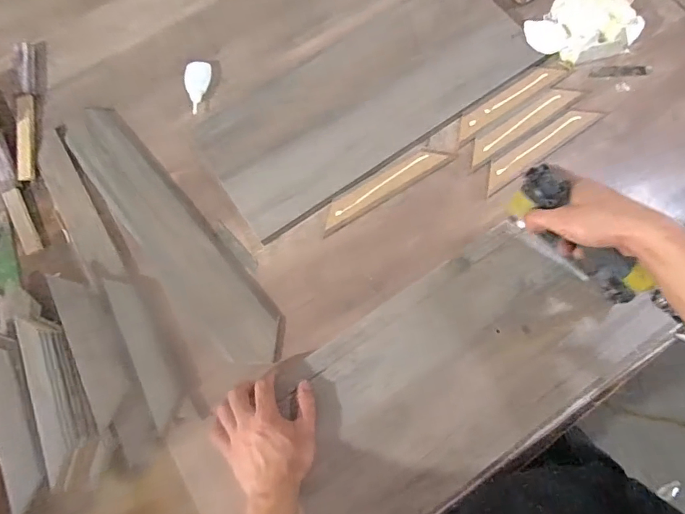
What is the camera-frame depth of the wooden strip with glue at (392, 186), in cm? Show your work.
Edge pixels: (324, 233), (451, 155)
Physical size across the view ≈ 22.5 cm
Size in pixels = √((451 − 324)² + (233 − 155)²) = 149 px
Focal length ≈ 440 px
Distance = focal length × physical size / size in pixels = 440 × 22.5 / 149 = 66.4 cm
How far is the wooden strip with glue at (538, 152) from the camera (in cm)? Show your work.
Edge pixels: (486, 191), (600, 112)
Physical size across the view ≈ 21.1 cm
Size in pixels = √((600 − 486)² + (191 − 112)²) = 139 px
Distance = focal length × physical size / size in pixels = 440 × 21.1 / 139 = 66.8 cm
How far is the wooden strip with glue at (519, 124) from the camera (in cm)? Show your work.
Edge pixels: (471, 165), (580, 92)
Physical size across the view ≈ 20.4 cm
Size in pixels = √((580 − 471)² + (165 − 92)²) = 131 px
Distance = focal length × physical size / size in pixels = 440 × 20.4 / 131 = 68.5 cm
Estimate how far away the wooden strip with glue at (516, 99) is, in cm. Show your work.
Edge pixels: (457, 139), (565, 69)
Physical size across the view ≈ 20.3 cm
Size in pixels = √((565 − 457)² + (139 − 69)²) = 129 px
Distance = focal length × physical size / size in pixels = 440 × 20.3 / 129 = 69.2 cm
